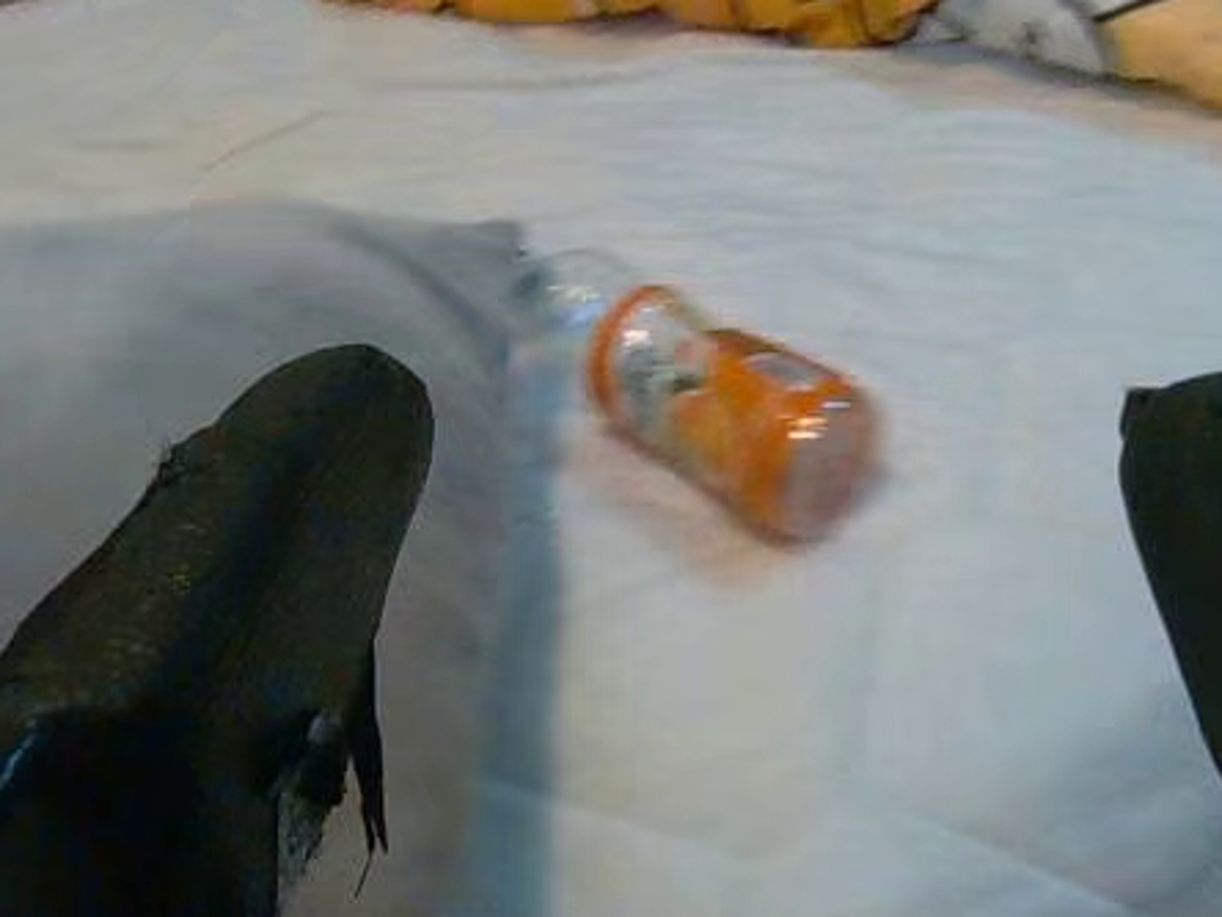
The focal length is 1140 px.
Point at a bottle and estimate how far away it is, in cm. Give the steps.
Location: (744, 414)
Endpoints: (654, 452), (736, 328)
Apparent size = sqrt((736 - 654)^2 + (452 - 328)^2) = 149 px
Physical size ≈ 5.1 cm
Distance from the camera = focal length * physical size / apparent size = 1140 * 5.1 / 149 = 39.0 cm
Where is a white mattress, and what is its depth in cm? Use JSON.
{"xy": [898, 755], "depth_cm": 31.6}
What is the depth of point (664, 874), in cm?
29.3
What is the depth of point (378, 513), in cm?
9.0
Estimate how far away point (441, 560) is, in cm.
27.4
